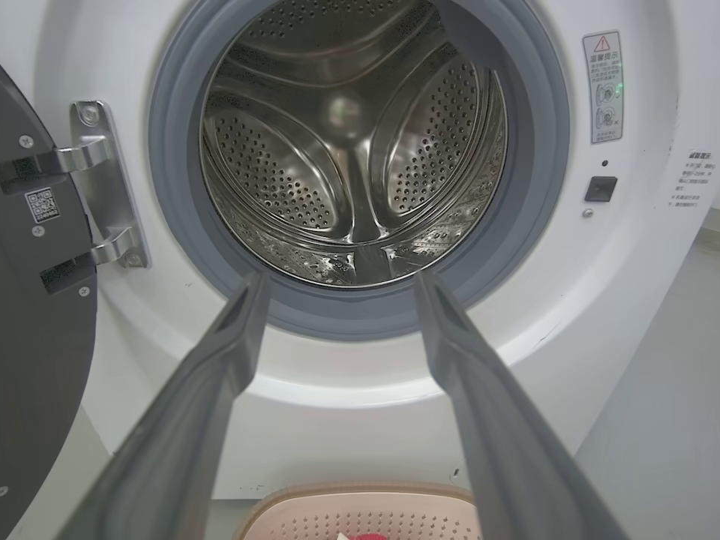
1. I want to know how far the drum @ column 351, row 143 is from the camera.
666 millimetres
2. Is the separation between the spot at pixel column 537, row 353 and the camera under 200 millimetres? Write 1 for yes and 0 for no.
0
3. How far away from the viewer does the spot at pixel column 251, row 59 sit?
575 millimetres
4. Which is closest to the camera between the spot at pixel column 640, row 44 and the spot at pixel column 289, row 340?
the spot at pixel column 640, row 44
5. Give me the range from the camera to the spot at pixel column 557, row 334.
386 millimetres
6. I want to know how far the spot at pixel column 679, row 211 is from the camera.
319 millimetres
